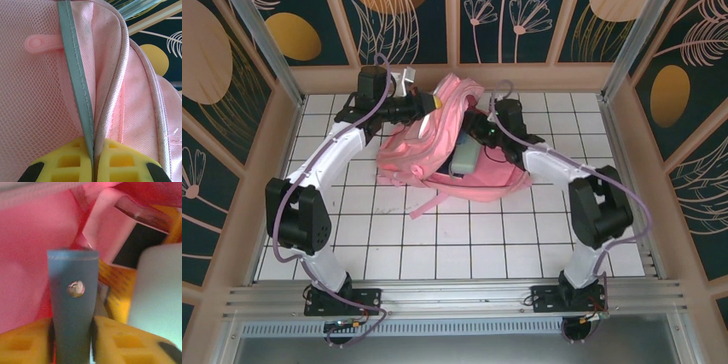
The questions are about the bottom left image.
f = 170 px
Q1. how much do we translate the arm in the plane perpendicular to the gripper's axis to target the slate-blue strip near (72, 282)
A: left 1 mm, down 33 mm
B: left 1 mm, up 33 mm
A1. B

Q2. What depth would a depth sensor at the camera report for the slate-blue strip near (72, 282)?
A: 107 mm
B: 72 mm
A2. B

